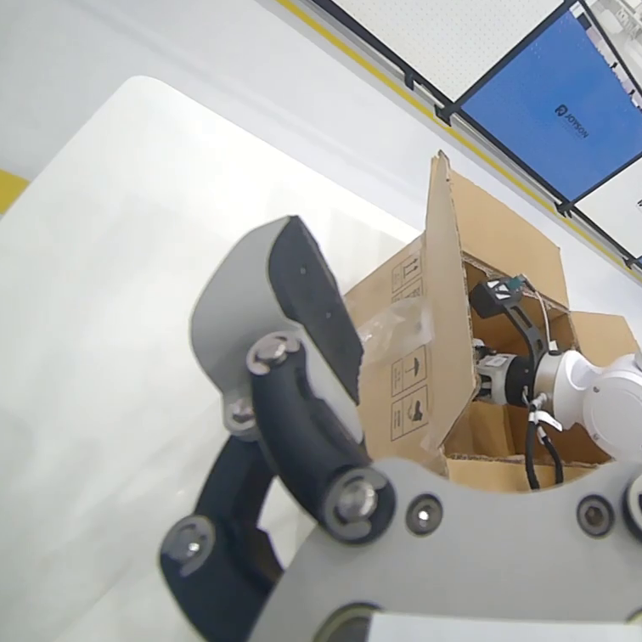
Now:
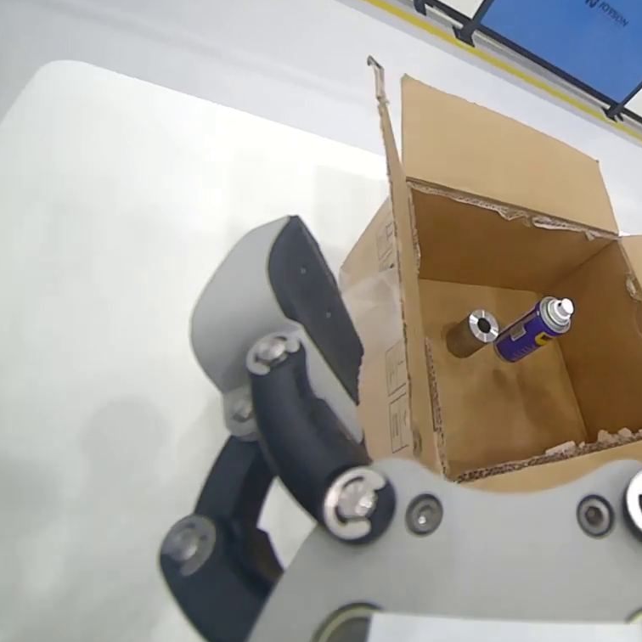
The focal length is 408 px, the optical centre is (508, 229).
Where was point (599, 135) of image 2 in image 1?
[549, 226]
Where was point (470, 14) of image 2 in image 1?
[453, 98]
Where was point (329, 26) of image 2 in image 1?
[326, 81]
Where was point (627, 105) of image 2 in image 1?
[576, 204]
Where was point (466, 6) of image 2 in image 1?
[451, 91]
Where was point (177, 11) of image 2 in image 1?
[188, 35]
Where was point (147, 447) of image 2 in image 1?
[173, 416]
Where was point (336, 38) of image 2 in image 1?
[330, 92]
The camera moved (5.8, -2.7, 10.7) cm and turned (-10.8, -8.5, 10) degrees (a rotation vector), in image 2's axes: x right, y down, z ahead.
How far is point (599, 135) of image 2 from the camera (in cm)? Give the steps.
Same point in image 1: (549, 226)
Lens distortion: small
Corrected for the turn = (549, 226) rotated by (10.8, 8.5, -10) degrees = (605, 134)
Parallax in x = 605 - 599 = 6 px, too small to triangulate
Depth by eye ~ 288.2 cm
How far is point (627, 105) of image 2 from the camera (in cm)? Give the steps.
Same point in image 1: (576, 204)
Lens distortion: small
Corrected for the turn = (576, 204) rotated by (10.8, 8.5, -10) degrees = (631, 105)
Parallax in x = 631 - 627 = 4 px, too small to triangulate
Depth by eye ~ 320.0 cm
